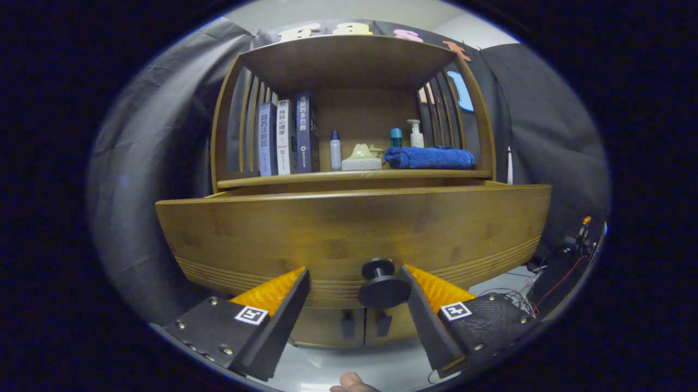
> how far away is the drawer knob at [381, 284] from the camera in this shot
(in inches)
4.4 inches
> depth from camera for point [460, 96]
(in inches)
24.0 inches
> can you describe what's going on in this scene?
a two-fingered gripper with orange inner pads is in front of a piece of furniture, with its jaws on either side of a round black knob. above that is a shelf holding some books, a few bottles, a tissue pack and a rolled blue cloth. dark fabric hangs around the sides, and there are some cables on the right.
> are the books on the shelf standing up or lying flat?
standing upright
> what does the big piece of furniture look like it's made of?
brown wood
